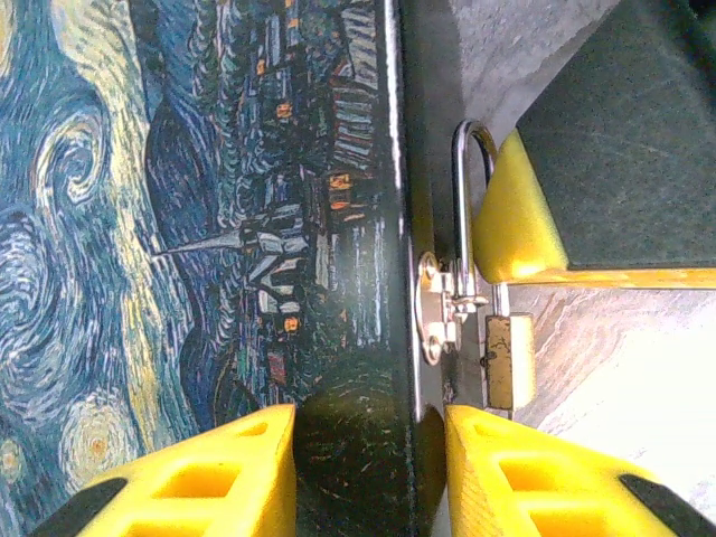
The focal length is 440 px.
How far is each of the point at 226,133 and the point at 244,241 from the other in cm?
2.6

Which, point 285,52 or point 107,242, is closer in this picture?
point 285,52

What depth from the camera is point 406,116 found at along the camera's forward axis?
8.2 centimetres

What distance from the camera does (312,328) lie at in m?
0.09

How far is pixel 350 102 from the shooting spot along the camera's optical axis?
0.282ft

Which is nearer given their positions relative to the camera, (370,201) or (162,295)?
(370,201)

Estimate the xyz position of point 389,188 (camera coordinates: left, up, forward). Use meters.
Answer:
(-0.006, 0.015, 0.081)

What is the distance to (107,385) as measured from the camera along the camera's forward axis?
0.405 feet

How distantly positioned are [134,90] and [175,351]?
0.07 meters

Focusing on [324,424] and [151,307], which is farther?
[151,307]

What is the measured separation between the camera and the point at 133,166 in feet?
0.39

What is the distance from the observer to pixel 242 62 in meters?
0.10

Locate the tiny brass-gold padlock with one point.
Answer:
(509, 364)

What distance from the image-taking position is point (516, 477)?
6.9cm

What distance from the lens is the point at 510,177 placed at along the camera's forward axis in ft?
0.30

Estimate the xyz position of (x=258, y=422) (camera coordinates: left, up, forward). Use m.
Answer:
(0.018, -0.029, 0.083)

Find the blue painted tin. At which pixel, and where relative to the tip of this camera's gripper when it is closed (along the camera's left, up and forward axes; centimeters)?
(168, 224), offset (5.0, 4.6, 2.0)

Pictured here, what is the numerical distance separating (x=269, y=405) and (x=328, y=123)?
0.198ft

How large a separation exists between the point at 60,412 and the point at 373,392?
0.11 m
